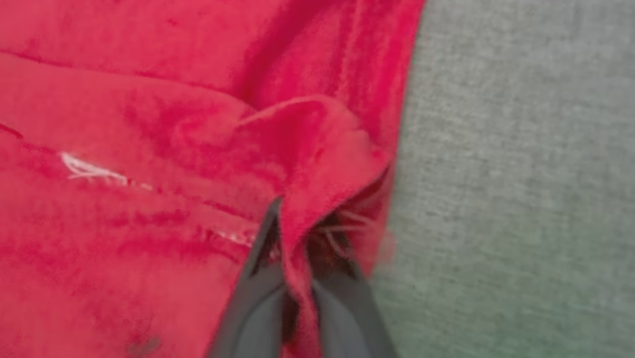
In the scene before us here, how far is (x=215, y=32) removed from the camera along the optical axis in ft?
0.375

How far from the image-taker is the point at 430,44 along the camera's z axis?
11.0 cm

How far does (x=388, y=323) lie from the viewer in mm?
96

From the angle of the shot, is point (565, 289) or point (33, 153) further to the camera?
point (33, 153)

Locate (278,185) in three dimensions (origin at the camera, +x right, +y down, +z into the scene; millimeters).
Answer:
(-9, 1, 101)

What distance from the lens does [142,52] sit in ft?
0.388

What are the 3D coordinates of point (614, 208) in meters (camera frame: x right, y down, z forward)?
(0.063, 0.006, 0.096)

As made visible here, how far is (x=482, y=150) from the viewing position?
10.2 centimetres

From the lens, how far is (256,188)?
102 millimetres

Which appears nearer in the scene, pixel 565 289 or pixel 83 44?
pixel 565 289

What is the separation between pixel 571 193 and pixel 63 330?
0.396 feet

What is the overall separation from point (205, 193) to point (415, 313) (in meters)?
0.055

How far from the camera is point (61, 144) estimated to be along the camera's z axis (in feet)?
0.369

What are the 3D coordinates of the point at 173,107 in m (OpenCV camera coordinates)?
(-0.035, -0.018, 0.107)

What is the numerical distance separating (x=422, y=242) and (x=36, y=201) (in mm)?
98

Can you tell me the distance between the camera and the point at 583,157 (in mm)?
100

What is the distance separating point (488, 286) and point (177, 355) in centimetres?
7.0

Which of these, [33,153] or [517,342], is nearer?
[517,342]

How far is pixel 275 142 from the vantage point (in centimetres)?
10.1
